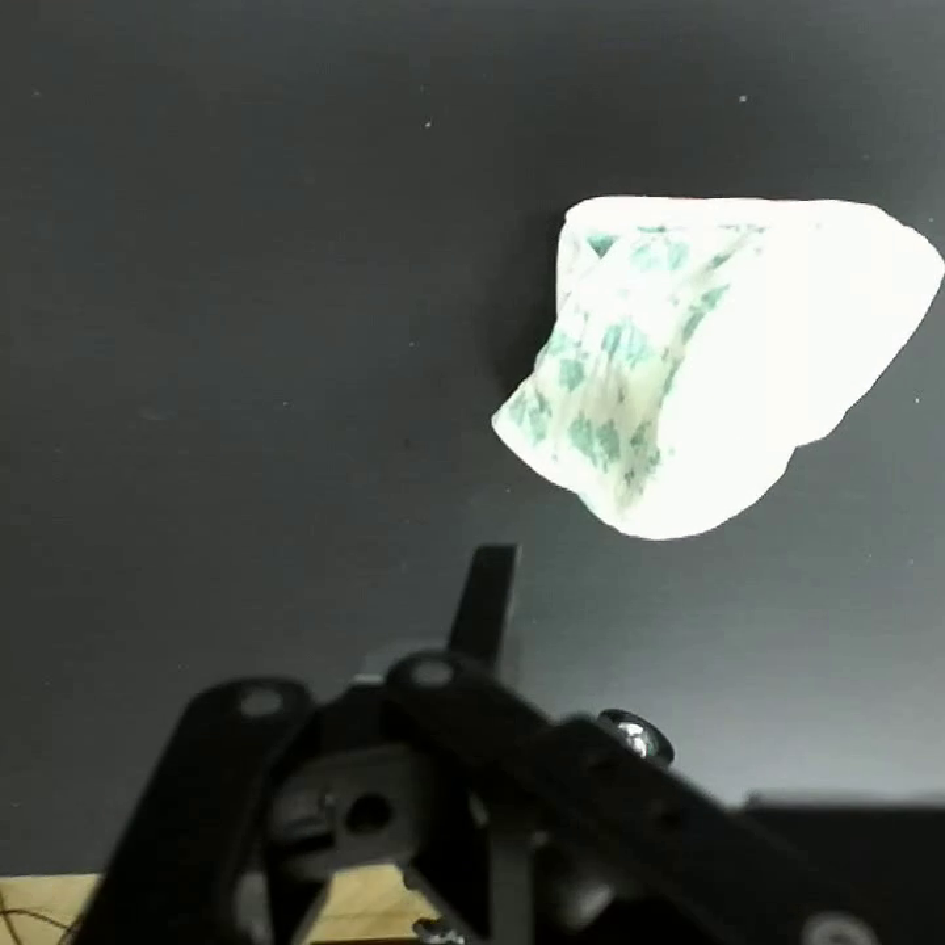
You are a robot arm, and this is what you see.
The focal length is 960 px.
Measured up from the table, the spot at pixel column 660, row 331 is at 7cm.
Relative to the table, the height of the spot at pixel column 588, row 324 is 5cm.
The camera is 38cm above the table.
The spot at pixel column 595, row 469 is 8cm above the table.
